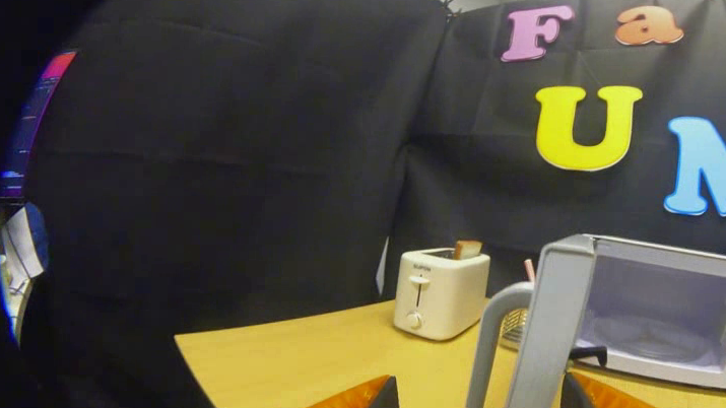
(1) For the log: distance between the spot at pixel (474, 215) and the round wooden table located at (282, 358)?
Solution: Approximately 72.0 centimetres.
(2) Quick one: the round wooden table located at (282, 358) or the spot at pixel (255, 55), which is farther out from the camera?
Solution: The spot at pixel (255, 55), it's more distant.
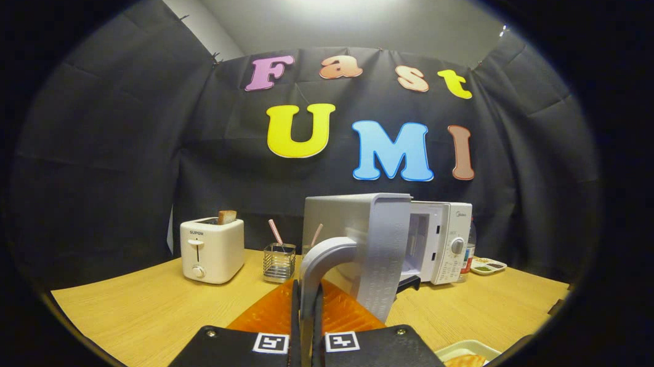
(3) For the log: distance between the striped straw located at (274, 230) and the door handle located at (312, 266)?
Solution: Approximately 47.1 centimetres.
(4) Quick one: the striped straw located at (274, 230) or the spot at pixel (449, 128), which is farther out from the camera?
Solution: The spot at pixel (449, 128), it's more distant.
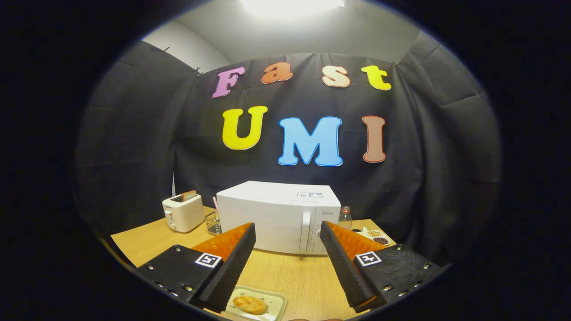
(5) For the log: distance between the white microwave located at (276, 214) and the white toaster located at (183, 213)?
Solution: Approximately 41.6 centimetres.
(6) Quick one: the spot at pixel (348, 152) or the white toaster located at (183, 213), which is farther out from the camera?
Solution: The spot at pixel (348, 152), it's more distant.
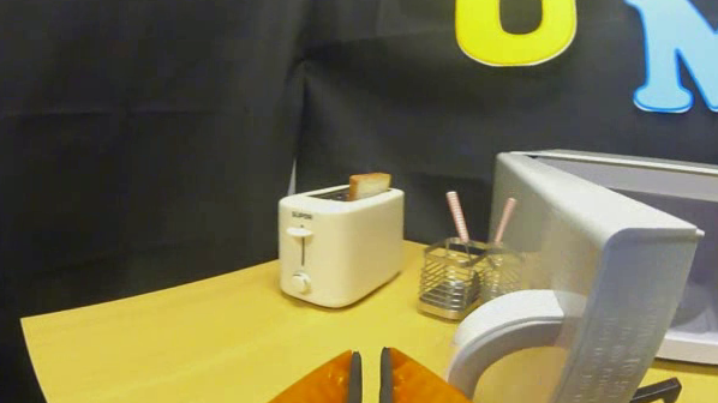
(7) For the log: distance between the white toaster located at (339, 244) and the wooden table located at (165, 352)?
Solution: Approximately 26.0 centimetres.
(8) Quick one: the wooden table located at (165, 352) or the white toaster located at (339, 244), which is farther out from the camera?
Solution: The white toaster, it's more distant.
